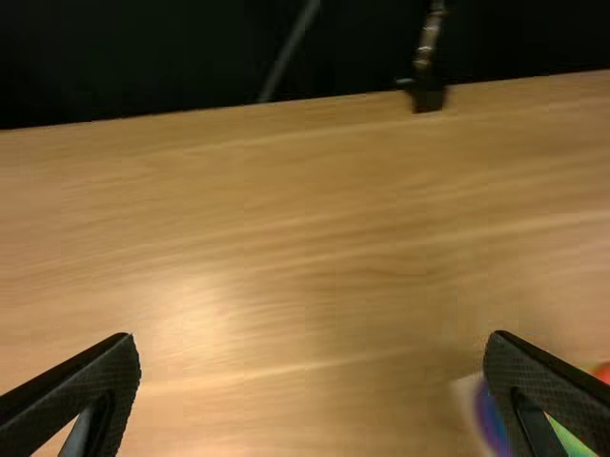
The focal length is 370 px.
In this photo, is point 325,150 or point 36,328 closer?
point 36,328

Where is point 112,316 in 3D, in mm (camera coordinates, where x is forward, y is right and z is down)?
(372, -196, 91)

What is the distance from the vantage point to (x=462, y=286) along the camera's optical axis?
0.388 metres

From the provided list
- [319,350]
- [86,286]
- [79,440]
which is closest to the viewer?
[79,440]

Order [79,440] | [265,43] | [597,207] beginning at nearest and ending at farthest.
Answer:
[79,440], [597,207], [265,43]

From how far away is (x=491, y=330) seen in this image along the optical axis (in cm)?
36.5

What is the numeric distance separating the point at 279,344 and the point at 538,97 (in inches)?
19.31

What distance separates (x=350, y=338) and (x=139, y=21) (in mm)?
465

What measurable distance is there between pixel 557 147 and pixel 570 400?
52.1 centimetres

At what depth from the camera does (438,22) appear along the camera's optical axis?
447mm

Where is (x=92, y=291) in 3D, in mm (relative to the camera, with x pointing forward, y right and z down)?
(385, -224, 68)

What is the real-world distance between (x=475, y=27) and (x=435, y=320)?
44.9 centimetres

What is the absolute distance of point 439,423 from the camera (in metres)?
0.326

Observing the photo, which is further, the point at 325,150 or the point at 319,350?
the point at 325,150

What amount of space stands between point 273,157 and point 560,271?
351mm

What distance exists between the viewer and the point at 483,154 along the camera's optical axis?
18.62 inches

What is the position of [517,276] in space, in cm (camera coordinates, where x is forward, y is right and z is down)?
(39.3, 22.1, 5.3)

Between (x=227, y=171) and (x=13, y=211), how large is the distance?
0.825ft

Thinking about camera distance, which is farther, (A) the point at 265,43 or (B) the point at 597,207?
(A) the point at 265,43

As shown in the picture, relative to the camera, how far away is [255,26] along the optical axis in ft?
1.645

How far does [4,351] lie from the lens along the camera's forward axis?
1.167ft

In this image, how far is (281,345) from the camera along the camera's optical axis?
0.359m

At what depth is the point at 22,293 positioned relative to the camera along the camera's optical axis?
0.383 meters
